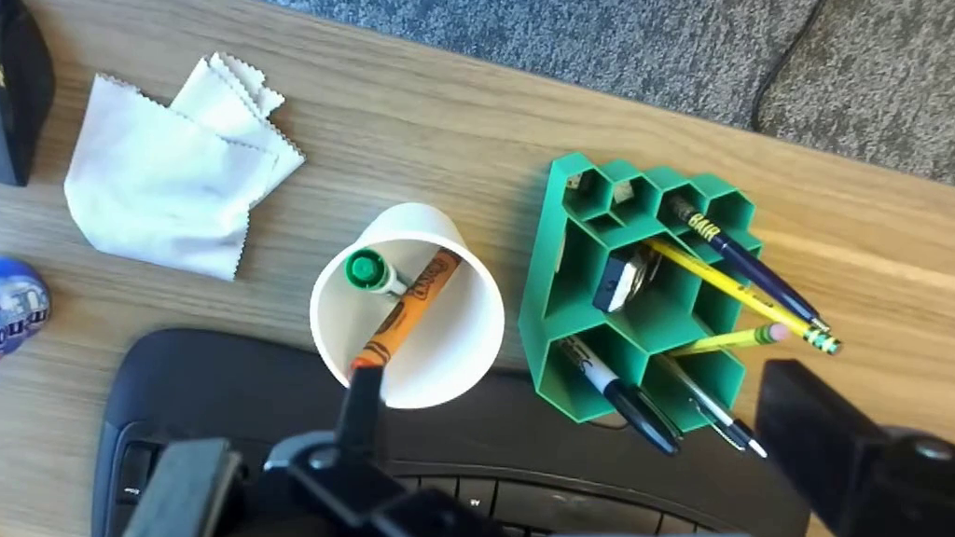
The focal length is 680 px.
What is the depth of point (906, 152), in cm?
115.5
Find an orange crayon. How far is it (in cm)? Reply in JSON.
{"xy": [408, 310], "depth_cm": 35.4}
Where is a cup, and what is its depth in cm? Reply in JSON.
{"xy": [446, 355], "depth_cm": 35.9}
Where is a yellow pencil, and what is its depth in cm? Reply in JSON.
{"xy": [819, 338], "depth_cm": 30.3}
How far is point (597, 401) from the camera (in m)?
0.369
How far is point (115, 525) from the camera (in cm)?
43.9
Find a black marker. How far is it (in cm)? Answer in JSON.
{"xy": [624, 394], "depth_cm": 35.2}
